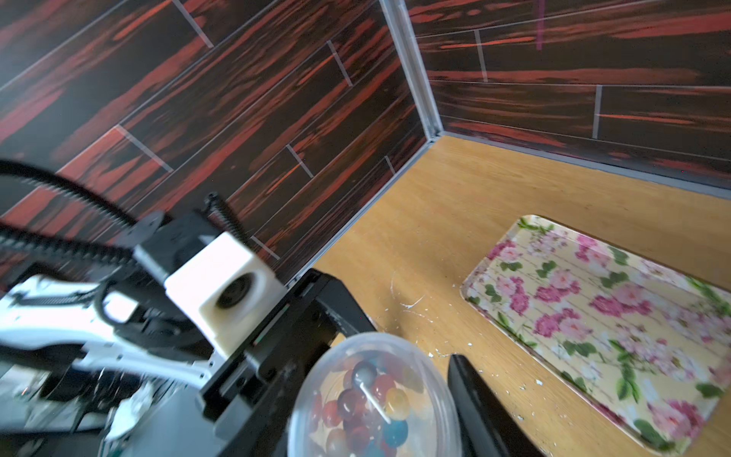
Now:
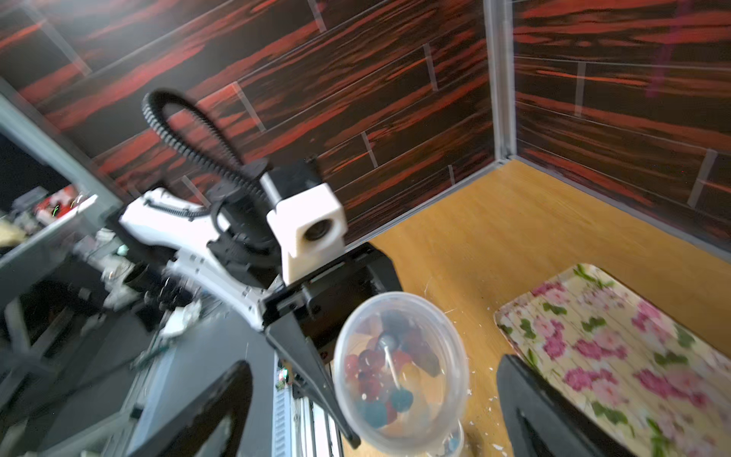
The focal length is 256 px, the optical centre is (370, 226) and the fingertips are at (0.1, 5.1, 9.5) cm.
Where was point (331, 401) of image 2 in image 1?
out of view
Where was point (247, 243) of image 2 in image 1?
[165, 317]
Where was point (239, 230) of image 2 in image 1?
[149, 306]
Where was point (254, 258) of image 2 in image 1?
[175, 338]
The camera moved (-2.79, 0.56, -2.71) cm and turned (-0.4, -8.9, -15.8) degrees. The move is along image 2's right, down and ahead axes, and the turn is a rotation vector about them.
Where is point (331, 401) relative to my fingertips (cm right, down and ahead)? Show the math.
Match in image 1: out of view, so can't triangulate
Estimated depth ~ 14.4 cm
Right of the camera ~ -2.2 cm
Down from the camera ~ 9.2 cm
Offset = (right, down, depth) - fingertips = (-2.2, 9.2, 14.4) - (0.1, 5.1, 9.5) = (-2.3, 4.1, 4.9) cm
Between the fingers? no
